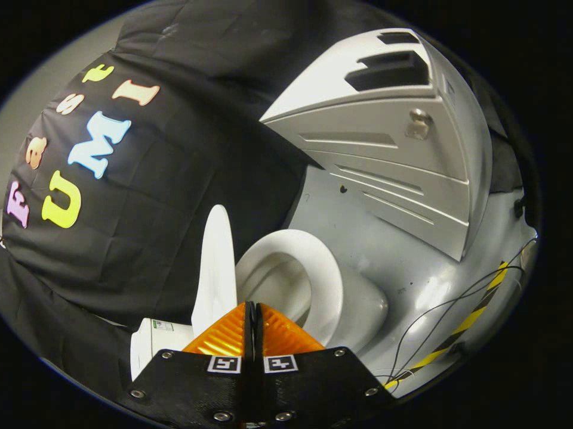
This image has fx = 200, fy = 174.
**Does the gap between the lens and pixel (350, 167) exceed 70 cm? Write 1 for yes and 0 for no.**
0

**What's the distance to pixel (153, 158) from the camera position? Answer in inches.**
About 29 in

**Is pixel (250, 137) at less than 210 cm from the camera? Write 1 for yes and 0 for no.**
1

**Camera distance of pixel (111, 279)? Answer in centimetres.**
About 65 cm

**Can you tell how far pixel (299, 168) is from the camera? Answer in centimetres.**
About 120 cm

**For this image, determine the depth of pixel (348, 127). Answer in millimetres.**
About 215 mm

